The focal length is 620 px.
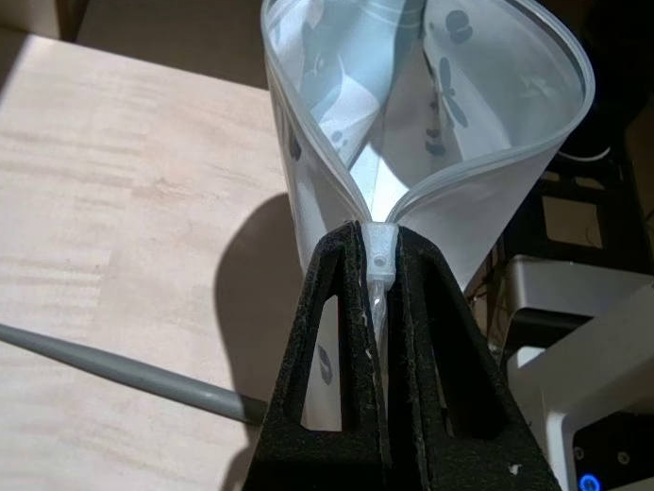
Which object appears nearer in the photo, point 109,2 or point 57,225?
point 57,225

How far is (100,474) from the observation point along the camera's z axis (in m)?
0.247

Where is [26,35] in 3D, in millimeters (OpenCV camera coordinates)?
(-171, -120, 354)

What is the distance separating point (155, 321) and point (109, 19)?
1294 millimetres

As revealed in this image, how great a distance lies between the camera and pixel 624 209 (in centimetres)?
60.2

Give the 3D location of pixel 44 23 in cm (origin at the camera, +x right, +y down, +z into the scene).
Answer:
(-15.8, -12.5, 34.9)

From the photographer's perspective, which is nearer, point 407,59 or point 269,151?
point 407,59

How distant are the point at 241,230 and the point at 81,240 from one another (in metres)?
0.078

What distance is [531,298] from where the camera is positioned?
0.517m

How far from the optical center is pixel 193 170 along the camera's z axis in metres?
0.334

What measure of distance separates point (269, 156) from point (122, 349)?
0.137m

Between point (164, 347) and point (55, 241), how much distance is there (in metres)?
0.075

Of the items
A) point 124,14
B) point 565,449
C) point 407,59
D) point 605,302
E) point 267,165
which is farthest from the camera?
point 124,14

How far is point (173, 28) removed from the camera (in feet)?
4.673

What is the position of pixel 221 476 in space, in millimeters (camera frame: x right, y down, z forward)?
(-45, 98, 259)

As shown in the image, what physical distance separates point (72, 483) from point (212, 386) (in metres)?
0.068

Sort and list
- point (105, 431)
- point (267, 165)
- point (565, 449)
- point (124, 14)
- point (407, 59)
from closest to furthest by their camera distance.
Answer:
point (407, 59) → point (105, 431) → point (267, 165) → point (565, 449) → point (124, 14)

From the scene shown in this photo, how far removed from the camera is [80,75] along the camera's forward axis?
0.348 m

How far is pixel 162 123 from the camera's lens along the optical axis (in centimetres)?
34.5

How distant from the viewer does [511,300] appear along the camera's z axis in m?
0.524

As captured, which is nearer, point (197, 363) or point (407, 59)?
point (407, 59)

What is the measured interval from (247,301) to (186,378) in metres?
0.050

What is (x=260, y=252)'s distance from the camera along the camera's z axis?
0.319 meters
